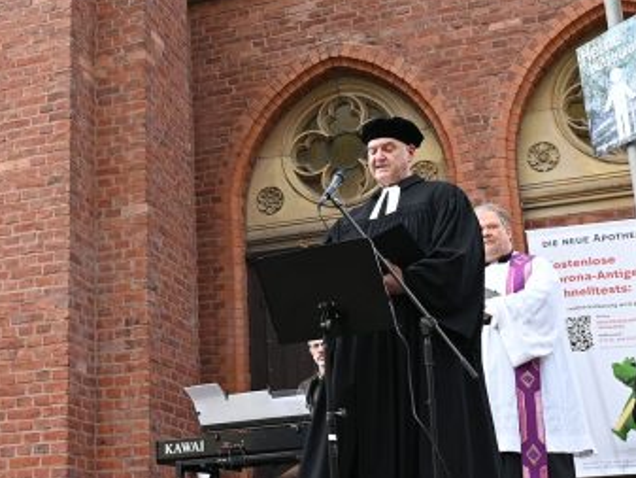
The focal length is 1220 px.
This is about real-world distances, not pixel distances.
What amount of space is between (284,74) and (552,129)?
8.38 feet

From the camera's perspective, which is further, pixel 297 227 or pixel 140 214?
pixel 297 227

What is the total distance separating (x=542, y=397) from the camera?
7.63m

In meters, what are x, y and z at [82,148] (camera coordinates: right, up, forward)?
(-1.94, 0.75, 9.93)

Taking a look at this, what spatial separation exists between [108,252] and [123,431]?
151 centimetres

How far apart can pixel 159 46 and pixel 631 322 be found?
4625mm

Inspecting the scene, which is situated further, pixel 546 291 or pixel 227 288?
pixel 227 288

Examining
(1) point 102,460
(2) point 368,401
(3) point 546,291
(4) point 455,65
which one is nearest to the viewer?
(2) point 368,401

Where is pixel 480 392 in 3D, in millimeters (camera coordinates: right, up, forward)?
(789, -756, 6198)

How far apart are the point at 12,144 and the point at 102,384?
2.11 meters

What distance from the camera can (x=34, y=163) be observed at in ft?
31.8

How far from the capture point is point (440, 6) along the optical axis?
11.7 metres

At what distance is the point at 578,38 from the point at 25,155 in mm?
5114

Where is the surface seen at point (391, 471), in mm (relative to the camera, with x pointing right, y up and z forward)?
(355, -1143, 6113)

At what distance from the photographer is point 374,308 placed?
564 cm

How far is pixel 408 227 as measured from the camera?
6.12 m

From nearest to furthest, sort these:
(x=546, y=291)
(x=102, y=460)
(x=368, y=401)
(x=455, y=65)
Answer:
1. (x=368, y=401)
2. (x=546, y=291)
3. (x=102, y=460)
4. (x=455, y=65)

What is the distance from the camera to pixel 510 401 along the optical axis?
7.53 m

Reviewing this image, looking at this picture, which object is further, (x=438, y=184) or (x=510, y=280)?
(x=510, y=280)

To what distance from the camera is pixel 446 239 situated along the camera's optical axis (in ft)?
20.0

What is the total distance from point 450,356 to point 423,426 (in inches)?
15.8

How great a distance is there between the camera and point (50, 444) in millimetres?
8992

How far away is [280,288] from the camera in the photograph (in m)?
5.75
